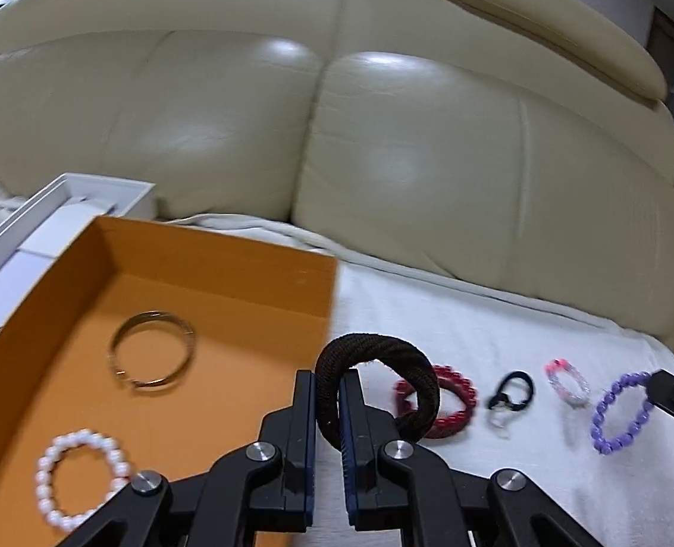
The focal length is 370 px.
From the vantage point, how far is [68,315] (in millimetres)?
220

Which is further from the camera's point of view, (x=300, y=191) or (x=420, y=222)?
(x=300, y=191)

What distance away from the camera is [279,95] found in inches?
15.74

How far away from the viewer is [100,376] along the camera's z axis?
205 mm

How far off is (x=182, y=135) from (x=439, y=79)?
12.32 inches

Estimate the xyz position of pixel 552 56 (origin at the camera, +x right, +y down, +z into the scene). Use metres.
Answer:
(0.350, -0.351, 0.435)

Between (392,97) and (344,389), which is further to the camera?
(392,97)

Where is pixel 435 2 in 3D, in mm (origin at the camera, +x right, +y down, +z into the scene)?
(155, -417, 435)

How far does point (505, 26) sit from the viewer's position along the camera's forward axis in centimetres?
43.2

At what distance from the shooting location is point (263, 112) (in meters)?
0.394

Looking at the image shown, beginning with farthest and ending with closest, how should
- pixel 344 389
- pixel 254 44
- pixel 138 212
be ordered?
pixel 254 44, pixel 138 212, pixel 344 389

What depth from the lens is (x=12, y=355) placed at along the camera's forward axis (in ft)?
0.522

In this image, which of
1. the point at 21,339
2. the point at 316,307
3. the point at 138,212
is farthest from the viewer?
the point at 138,212

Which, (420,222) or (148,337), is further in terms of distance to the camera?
(420,222)

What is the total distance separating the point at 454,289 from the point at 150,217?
335 mm

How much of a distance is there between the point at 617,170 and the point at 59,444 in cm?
64.9

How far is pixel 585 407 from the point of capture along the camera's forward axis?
0.884ft

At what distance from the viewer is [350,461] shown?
79 millimetres

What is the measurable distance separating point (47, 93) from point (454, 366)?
0.623 m

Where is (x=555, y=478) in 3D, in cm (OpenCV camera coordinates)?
(16.6, 15.1, 20.6)

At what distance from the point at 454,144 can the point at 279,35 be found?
0.302 meters

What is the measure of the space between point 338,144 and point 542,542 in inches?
15.78

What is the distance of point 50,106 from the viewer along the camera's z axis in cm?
35.6
